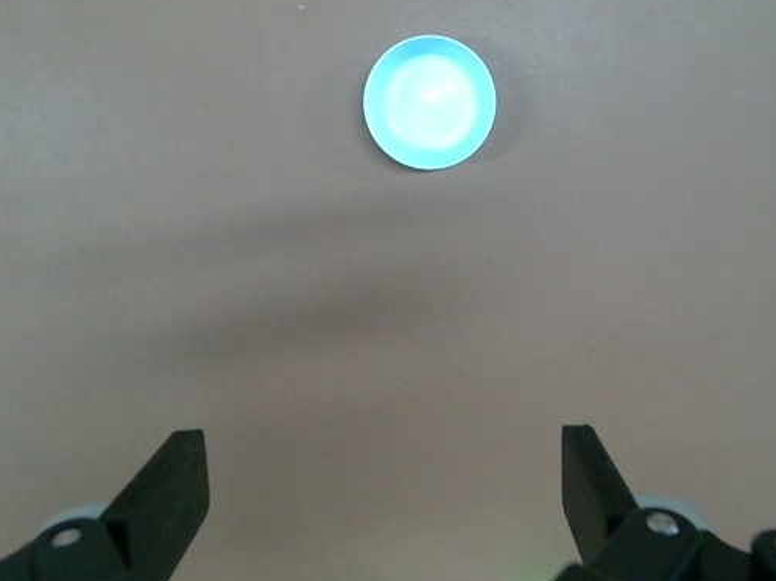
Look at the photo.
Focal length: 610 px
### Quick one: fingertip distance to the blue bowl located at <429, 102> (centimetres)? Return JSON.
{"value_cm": 45.0}

